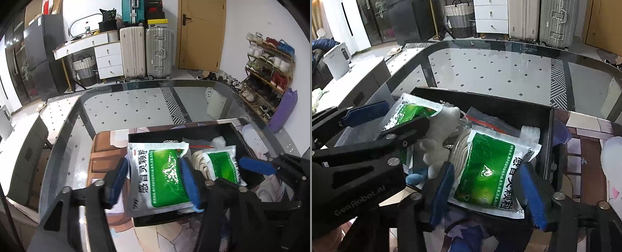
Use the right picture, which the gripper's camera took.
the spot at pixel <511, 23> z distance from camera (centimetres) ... 124.9
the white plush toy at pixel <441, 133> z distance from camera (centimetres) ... 15.3
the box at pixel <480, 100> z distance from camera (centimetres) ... 17.5
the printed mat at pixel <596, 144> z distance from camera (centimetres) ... 18.1
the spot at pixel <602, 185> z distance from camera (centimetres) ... 14.1
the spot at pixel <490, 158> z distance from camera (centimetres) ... 13.7
